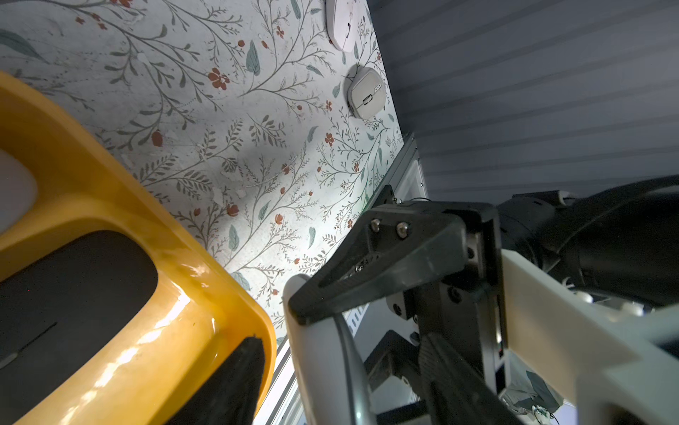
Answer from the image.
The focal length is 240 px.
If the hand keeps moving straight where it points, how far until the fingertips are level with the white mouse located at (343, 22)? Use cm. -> 35.5 cm
